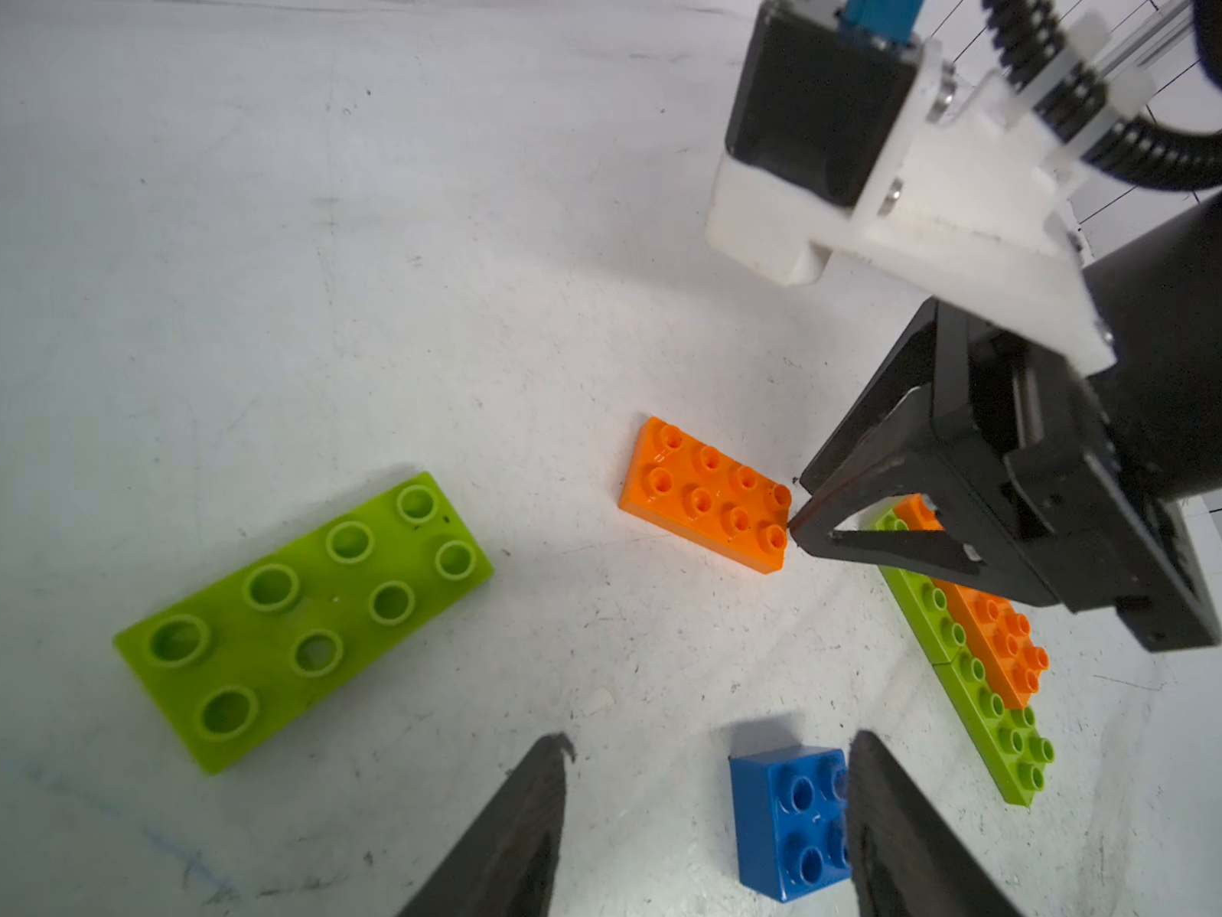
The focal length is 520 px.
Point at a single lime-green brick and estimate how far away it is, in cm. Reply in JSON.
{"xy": [299, 621], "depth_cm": 11.0}
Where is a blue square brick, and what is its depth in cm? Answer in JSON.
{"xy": [789, 819], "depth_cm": 14.6}
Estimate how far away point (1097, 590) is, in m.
0.112
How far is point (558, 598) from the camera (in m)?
0.150
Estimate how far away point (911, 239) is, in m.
0.105
